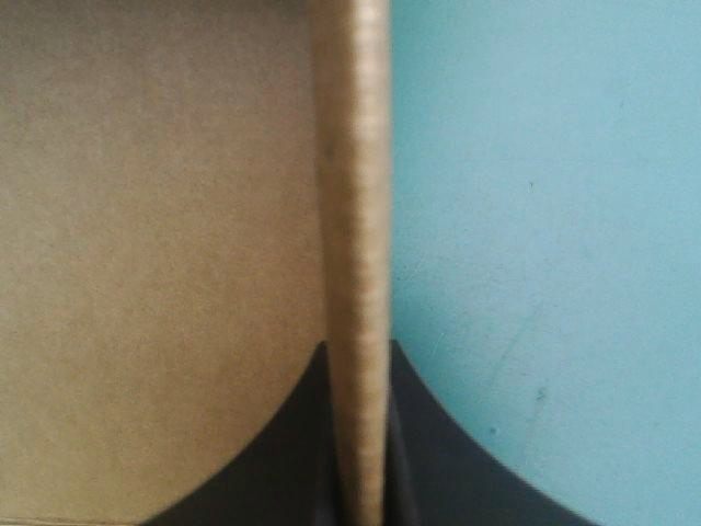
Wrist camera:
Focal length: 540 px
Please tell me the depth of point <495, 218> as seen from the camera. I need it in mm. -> 387
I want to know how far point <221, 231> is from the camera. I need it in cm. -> 15.3
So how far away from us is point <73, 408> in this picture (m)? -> 0.167
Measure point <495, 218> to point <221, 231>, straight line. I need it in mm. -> 273
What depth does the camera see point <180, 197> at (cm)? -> 15.2
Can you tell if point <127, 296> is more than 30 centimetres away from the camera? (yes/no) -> no
